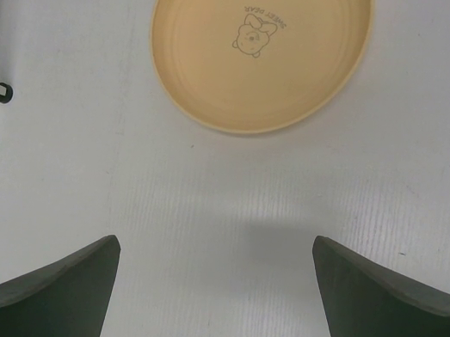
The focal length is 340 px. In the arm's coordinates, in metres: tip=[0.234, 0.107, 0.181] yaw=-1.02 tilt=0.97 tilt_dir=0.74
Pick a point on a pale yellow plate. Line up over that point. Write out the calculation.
Pale yellow plate: at (248, 64)
Where the gripper would land: (262, 237)
Error right in the picture ≈ -0.011 m
Error up in the picture ≈ 0.165 m
Picture right, in the arm's axes = (cos(yaw), sin(yaw)) = (cos(-1.02), sin(-1.02)) = (0.523, -0.852)
Picture up, in the arm's axes = (-sin(yaw), cos(yaw)) = (0.852, 0.523)
Move = error right × picture right + error up × picture up = -0.011 × (0.523, -0.852) + 0.165 × (0.852, 0.523) = (0.135, 0.096) m
New position = tip + move = (0.234, 0.107) + (0.135, 0.096) = (0.369, 0.203) m
Distance to move = √(0.135² + 0.096²) = 0.166 m
Already lined up (within 0.02 m)? 0.166 ≥ 0.02, so no
